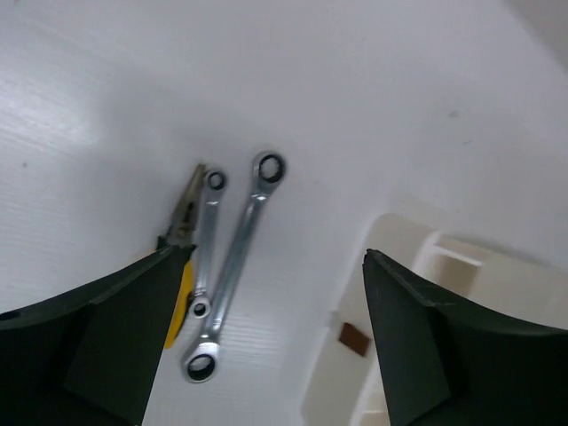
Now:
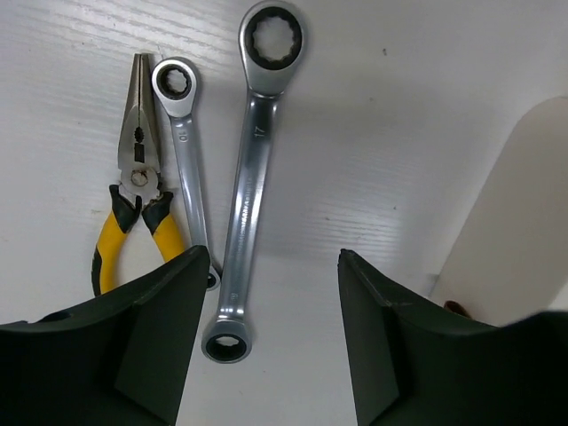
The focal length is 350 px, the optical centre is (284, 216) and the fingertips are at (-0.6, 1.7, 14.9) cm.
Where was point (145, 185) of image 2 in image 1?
[184, 238]
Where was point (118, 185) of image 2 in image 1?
[165, 236]
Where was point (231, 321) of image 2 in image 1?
[210, 343]
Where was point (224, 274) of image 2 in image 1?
[212, 305]
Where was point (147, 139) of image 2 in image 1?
[194, 210]
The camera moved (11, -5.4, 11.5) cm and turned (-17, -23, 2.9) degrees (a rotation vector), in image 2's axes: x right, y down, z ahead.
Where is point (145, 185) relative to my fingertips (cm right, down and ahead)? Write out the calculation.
Match in image 1: (184, 238)
Lens distortion: small
With the camera's turn undone = (184, 238) rotated by (17, 23, -2.9) degrees = (326, 134)
Shift in x = 326 - 145 = 181 px
Pixels from centre = 326 - 284 = 42 px
Depth = (focal length × move right - pixels from centre × move ahead) / shift = (350 × 11 - 42 × 11.5) / 181 = (3850 - 483) / 181 = 3367 / 181 = 18.6 cm
Right of the camera = (x - centre x) × depth / focal length = (145 - 284) × 18.6 / 350 = -7.4 cm
Down from the camera = (y - centre y) × depth / focal length = (185 - 216) × 18.6 / 350 = -1.6 cm
From the fingertips = (right, down, depth) - fingertips = (-7.4, -1.6, 18.6) - (-0.6, 1.7, 14.9) = (-6.8, -3.3, 3.7) cm
Would closing now pinch that exact spot? no
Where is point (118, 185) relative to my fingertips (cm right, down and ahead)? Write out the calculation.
Match in image 1: (165, 236)
Lens distortion: small
With the camera's turn undone = (165, 236) rotated by (17, 23, -2.9) degrees = (308, 133)
Shift in x = 308 - 118 = 190 px
Pixels from centre = 308 - 284 = 24 px
Depth = (focal length × move right - pixels from centre × move ahead) / shift = (350 × 11 - 24 × 11.5) / 190 = (3850 - 276) / 190 = 3574 / 190 = 18.8 cm
Right of the camera = (x - centre x) × depth / focal length = (118 - 284) × 18.8 / 350 = -8.9 cm
Down from the camera = (y - centre y) × depth / focal length = (185 - 216) × 18.8 / 350 = -1.7 cm
From the fingertips = (right, down, depth) - fingertips = (-8.9, -1.7, 18.8) - (-0.6, 1.7, 14.9) = (-8.3, -3.4, 3.9) cm
Would closing now pinch that exact spot? no
